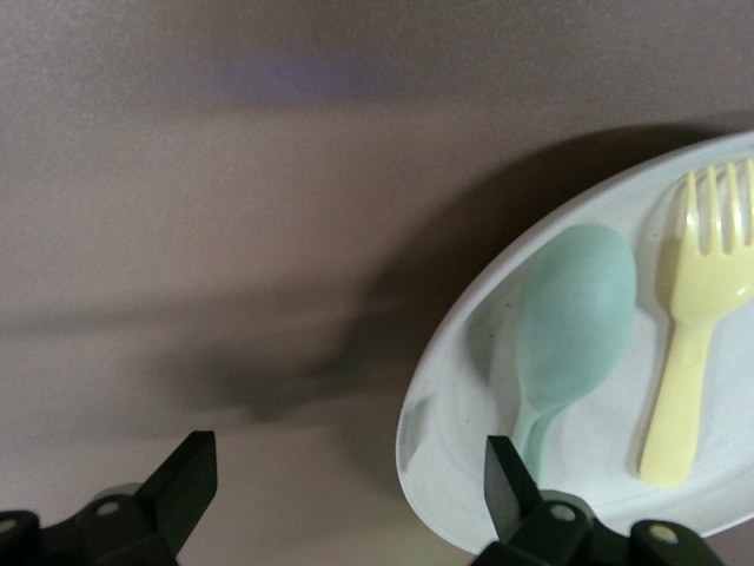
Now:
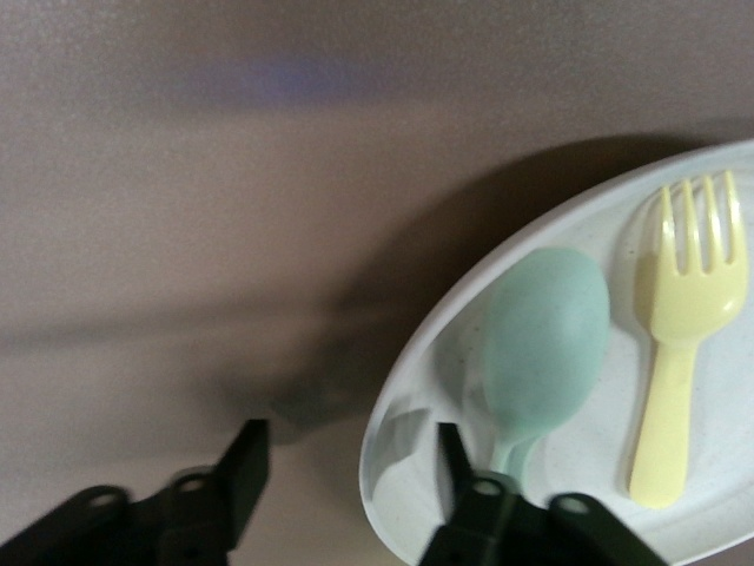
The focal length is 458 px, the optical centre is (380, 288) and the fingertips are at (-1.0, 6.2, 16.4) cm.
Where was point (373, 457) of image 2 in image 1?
[408, 432]
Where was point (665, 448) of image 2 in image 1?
[676, 428]
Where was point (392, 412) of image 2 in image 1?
[426, 387]
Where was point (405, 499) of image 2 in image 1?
[431, 468]
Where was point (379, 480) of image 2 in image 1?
[414, 454]
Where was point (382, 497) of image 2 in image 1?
[414, 467]
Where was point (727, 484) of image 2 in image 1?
[732, 466]
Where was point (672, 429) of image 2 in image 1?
[684, 409]
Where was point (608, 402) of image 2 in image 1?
[625, 381]
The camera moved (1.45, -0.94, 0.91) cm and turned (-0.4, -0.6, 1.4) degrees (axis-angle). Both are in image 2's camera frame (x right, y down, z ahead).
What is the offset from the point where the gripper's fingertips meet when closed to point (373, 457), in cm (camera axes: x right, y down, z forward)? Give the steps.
Same point in image 1: (408, 432)
Lens distortion: small
Without the rotation = (408, 432) rotated by (0.4, 0.6, -1.4) degrees = (416, 428)
Parallax in x = 416 - 373 = 43 px
Pixels from centre = 416 - 380 = 36 px
Depth = (focal length · move right - pixels from centre · move ahead) / parallax = (458 · 1.45 - 36 · 0.91) / 43 = (664.1 - 32.76) / 43 = 631.34 / 43 = 14.7 cm
Right of the camera = (x - centre x) · depth / focal length = (373 - 380) · 14.7 / 458 = -0.2 cm
Down from the camera = (y - centre y) · depth / focal length = (457 - 288) · 14.7 / 458 = 5.4 cm
From the fingertips = (right, down, depth) - fingertips = (-0.2, 5.4, 14.7) - (-1.0, 6.2, 16.4) = (0.8, -0.8, -1.7) cm
Between the fingers? yes
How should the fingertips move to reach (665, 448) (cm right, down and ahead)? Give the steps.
Same point in image 1: (676, 428)
Lens distortion: small
Without the rotation = (676, 428) rotated by (0.4, 0.6, -1.4) degrees = (686, 418)
Parallax in y = 418 - 448 = -30 px
Pixels from centre = 418 - 288 = 130 px
Depth = (focal length · move down - pixels from centre · move ahead) / parallax = (458 · (-0.94) - 130 · 0.91) / (-30) = (-430.52 - 118.3) / (-30) = -548.82 / (-30) = 18.3 cm
Right of the camera ≈ 11.5 cm
Down from the camera ≈ 6.5 cm
From the fingertips = (right, down, depth) - fingertips = (11.5, 6.5, 18.3) - (-1.0, 6.2, 16.4) = (12.5, 0.3, 1.9) cm
Between the fingers? no
